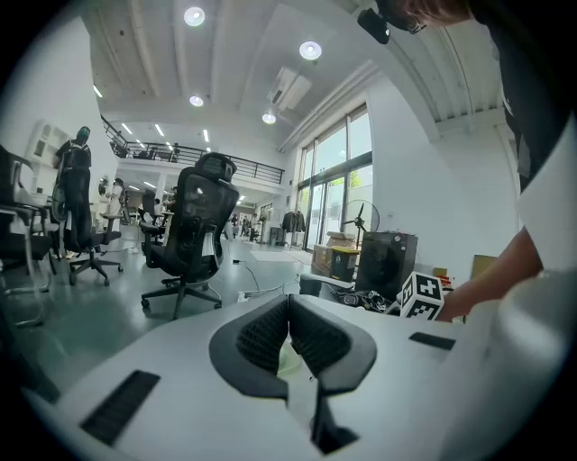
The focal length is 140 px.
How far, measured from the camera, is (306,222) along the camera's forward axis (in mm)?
5251

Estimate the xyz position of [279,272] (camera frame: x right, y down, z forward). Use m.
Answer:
(-0.133, 0.774, 2.356)

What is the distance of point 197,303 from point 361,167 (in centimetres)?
414.9

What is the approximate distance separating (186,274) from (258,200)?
709.4 cm

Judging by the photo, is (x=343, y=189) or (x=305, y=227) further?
(x=305, y=227)

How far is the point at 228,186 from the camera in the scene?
0.929 meters

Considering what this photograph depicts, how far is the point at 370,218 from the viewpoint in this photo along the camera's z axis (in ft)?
8.457

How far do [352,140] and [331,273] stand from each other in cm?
376.2

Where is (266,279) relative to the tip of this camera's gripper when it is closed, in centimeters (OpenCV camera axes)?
(-31.7, 69.4, 181.8)

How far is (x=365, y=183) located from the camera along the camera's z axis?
304.2 centimetres

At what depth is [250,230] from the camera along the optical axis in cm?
703.0

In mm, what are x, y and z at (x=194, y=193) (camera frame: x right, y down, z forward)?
(-570, -220, 732)

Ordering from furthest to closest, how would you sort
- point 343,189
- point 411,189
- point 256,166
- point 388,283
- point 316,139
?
point 256,166, point 316,139, point 343,189, point 411,189, point 388,283

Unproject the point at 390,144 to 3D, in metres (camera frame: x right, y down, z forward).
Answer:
(2.074, -1.700, 2.103)

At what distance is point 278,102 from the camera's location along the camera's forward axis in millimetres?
3771

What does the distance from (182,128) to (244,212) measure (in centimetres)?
531.7

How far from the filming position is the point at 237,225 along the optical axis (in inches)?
282.79

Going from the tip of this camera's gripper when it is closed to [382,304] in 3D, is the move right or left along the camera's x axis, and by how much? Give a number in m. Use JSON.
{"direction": "right", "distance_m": 0.975}

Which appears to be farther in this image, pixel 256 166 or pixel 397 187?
pixel 256 166

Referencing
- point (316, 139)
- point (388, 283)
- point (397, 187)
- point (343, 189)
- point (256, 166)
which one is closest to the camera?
point (388, 283)

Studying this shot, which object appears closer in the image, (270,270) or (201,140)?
(270,270)

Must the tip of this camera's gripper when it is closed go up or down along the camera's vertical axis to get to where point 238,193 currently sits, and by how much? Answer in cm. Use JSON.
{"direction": "up", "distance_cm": 35.1}

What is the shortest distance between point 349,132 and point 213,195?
449.3 centimetres

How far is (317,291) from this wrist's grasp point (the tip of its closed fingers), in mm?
166

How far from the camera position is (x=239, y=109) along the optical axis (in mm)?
5012

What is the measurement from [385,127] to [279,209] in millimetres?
5472

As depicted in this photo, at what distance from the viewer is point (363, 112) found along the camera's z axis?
9.864ft
